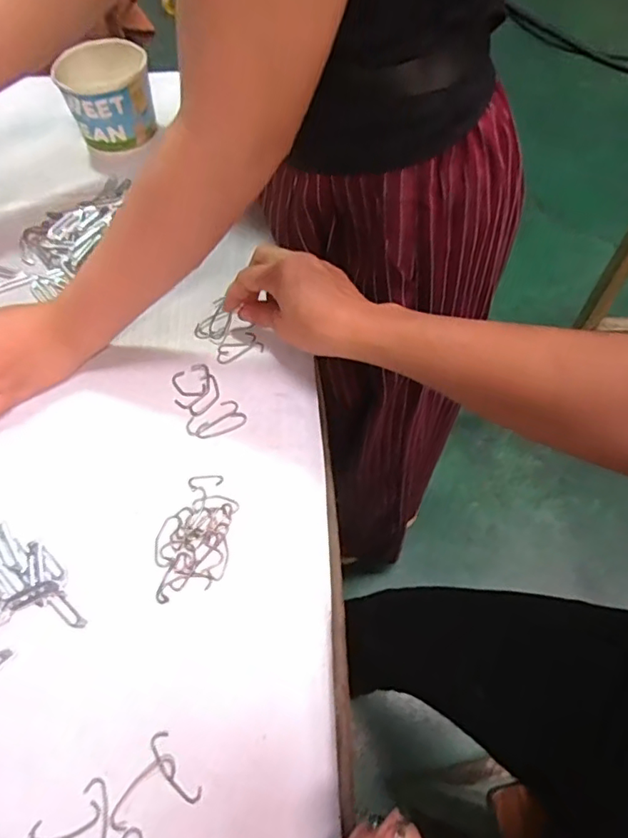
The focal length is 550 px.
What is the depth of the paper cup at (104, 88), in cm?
57.4
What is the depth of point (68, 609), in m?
0.347
